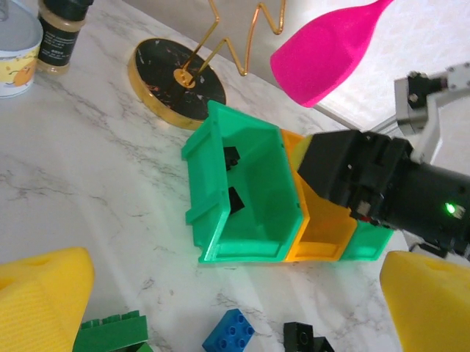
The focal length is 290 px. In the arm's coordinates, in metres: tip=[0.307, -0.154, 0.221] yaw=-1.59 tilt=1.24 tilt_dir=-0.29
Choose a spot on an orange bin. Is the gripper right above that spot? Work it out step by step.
Orange bin: at (323, 227)
Going straight down, the gripper lands at: (89, 324)
Error right in the image ≈ 0.304 m
Error up in the image ≈ 0.167 m
Image right, in the arm's axes = (cos(yaw), sin(yaw)) = (cos(-1.59), sin(-1.59)) = (-0.019, -1.000)
Image up, in the arm's axes = (-sin(yaw), cos(yaw)) = (1.000, -0.019)
Move = error right * image right + error up * image up = 0.304 * (-0.019, -1.000) + 0.167 * (1.000, -0.019) = (0.161, -0.307) m
Goal = tip + move = (0.307, -0.154) + (0.161, -0.307) = (0.468, -0.461) m
Length of the move = sqrt(0.161^2 + (-0.307)^2) = 0.347 m
Lined up (within 0.02 m)? 0.347 >= 0.02, so no
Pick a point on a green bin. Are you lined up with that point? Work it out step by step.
Green bin: at (257, 198)
Going straight down, the gripper lands at: (89, 324)
Error right in the image ≈ 0.178 m
Error up in the image ≈ 0.179 m
Image right, in the arm's axes = (cos(yaw), sin(yaw)) = (cos(-1.59), sin(-1.59)) = (-0.019, -1.000)
Image up, in the arm's axes = (-sin(yaw), cos(yaw)) = (1.000, -0.019)
Move = error right * image right + error up * image up = 0.178 * (-0.019, -1.000) + 0.179 * (1.000, -0.019) = (0.176, -0.181) m
Goal = tip + move = (0.307, -0.154) + (0.176, -0.181) = (0.483, -0.335) m
Length of the move = sqrt(0.176^2 + (-0.181)^2) = 0.252 m
Lined up (within 0.02 m)? 0.252 >= 0.02, so no
